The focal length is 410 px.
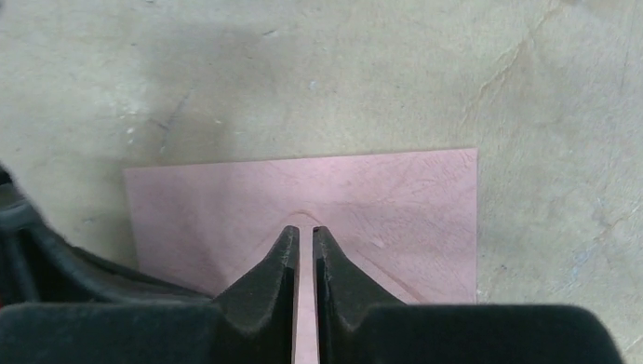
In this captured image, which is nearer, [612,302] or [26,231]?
[26,231]

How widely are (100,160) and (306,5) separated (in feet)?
0.396

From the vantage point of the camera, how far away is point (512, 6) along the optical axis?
0.576ft

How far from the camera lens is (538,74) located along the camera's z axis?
7.09 inches

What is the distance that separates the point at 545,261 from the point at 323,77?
136mm

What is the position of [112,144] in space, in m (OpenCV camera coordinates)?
(-0.100, -0.018, 0.189)

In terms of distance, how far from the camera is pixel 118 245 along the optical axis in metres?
0.197

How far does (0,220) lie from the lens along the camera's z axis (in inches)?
3.64

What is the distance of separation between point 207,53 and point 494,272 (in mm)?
169

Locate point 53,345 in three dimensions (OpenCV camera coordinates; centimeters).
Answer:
(-2.2, 1.3, 3.2)

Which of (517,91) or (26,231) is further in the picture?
(517,91)

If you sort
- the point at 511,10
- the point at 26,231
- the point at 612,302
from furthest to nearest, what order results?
1. the point at 612,302
2. the point at 511,10
3. the point at 26,231

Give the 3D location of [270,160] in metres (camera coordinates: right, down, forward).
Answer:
(-0.024, -0.010, 0.189)

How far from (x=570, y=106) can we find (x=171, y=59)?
0.590ft

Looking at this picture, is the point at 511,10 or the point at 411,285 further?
the point at 411,285

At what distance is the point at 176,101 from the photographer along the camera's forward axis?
0.185m

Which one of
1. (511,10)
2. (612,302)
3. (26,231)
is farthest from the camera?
(612,302)

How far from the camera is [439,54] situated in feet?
0.589

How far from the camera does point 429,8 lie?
17.6cm

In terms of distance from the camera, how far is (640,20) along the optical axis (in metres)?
0.176

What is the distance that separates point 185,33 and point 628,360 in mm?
266

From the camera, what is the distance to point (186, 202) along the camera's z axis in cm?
19.3

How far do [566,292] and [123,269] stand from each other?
0.203m
